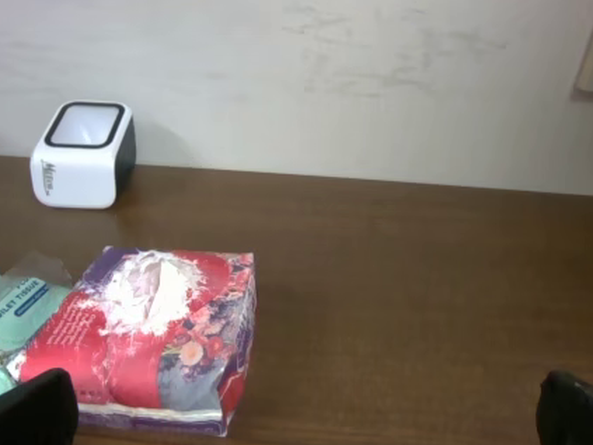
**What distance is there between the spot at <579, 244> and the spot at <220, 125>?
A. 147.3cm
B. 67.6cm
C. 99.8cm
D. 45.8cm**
D

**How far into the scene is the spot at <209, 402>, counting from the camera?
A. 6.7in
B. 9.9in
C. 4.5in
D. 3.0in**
B

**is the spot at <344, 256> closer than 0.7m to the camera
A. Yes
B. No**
A

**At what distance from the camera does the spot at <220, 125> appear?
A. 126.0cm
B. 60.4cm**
B

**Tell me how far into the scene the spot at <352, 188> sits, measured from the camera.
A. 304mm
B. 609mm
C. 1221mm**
B

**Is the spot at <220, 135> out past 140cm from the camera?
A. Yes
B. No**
B

